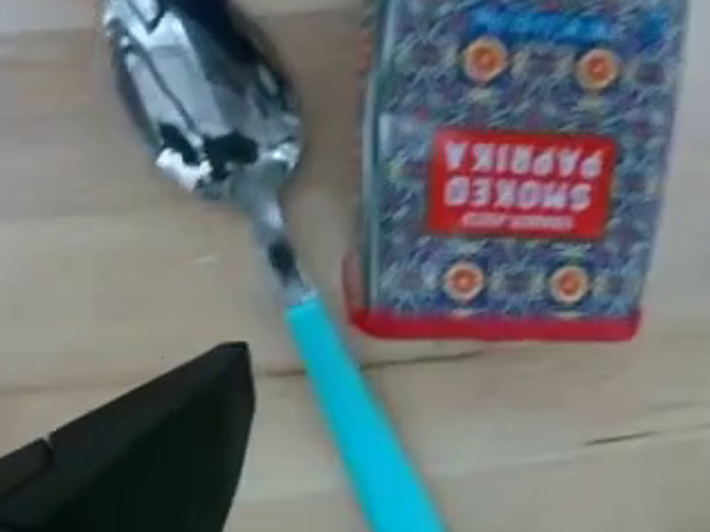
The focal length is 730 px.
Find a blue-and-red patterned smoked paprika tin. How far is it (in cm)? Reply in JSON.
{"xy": [524, 32], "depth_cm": 14.0}
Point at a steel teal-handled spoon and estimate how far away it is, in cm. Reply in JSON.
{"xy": [205, 84], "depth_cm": 16.2}
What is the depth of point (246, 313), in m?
0.194
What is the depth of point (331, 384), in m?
0.194
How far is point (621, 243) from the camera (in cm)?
15.5
